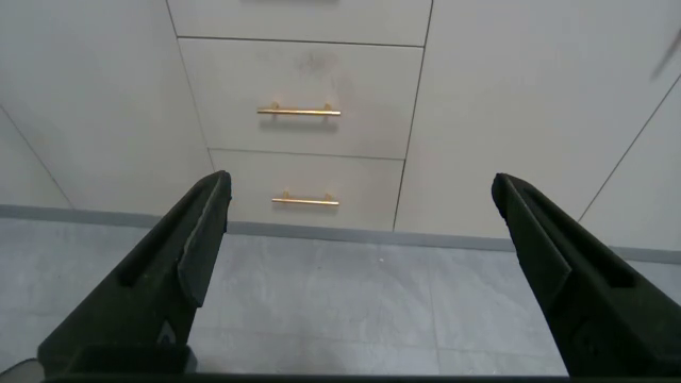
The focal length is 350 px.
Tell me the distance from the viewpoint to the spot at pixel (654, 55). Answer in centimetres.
The camera is 58.0 centimetres from the spot at pixel (654, 55).
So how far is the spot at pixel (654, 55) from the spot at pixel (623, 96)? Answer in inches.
Roughly 3.2 inches in a straight line.
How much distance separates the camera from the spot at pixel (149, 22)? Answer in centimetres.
Maybe 58.6 centimetres.
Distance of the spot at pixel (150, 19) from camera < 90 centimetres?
Yes
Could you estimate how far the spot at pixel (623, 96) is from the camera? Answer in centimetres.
64.5 centimetres or so.
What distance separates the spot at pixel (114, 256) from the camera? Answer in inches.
About 37.0 inches from the camera.
